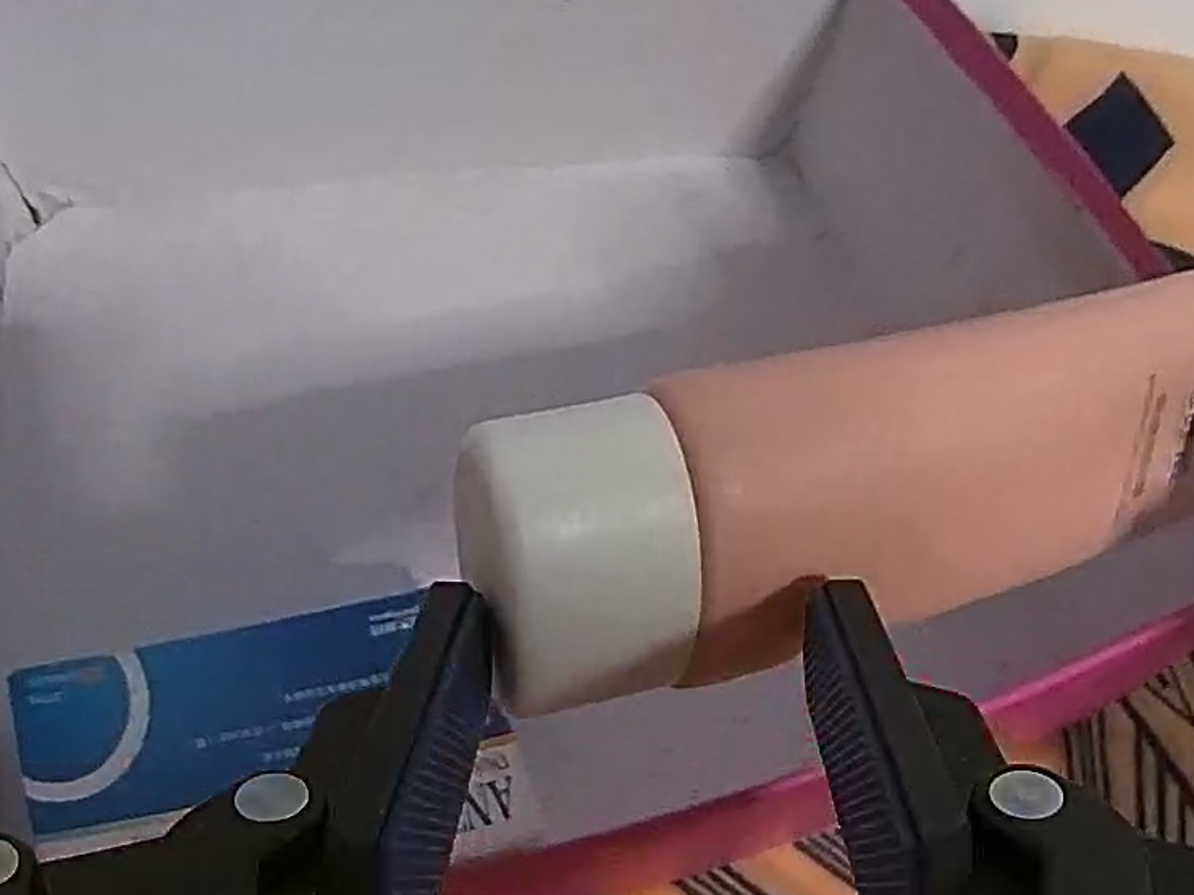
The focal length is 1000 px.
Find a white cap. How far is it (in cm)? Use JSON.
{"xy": [580, 532], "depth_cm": 11.0}
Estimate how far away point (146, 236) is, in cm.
28.7
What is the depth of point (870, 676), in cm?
9.9
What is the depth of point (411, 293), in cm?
30.0
